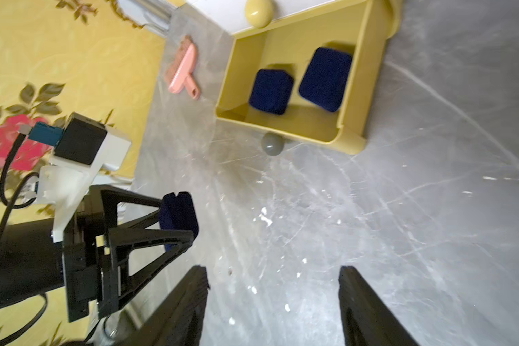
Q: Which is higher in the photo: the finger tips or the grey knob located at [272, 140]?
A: the grey knob located at [272, 140]
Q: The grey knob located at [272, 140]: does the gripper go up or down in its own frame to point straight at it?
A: down
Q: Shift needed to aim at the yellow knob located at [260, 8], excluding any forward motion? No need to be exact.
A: left 0.01 meters; up 0.10 meters
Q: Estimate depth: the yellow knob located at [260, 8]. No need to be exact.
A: 0.22 meters
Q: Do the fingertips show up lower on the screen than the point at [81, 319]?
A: no
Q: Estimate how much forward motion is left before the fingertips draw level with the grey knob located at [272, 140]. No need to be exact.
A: 0.19 meters
